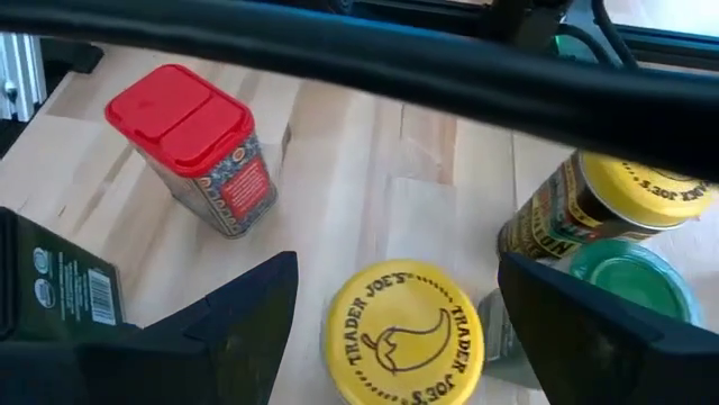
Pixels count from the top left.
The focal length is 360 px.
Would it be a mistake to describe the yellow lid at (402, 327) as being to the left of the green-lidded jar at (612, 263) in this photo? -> no
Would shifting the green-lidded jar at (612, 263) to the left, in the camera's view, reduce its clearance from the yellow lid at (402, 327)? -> yes
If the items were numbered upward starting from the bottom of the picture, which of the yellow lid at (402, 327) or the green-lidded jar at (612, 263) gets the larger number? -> the green-lidded jar
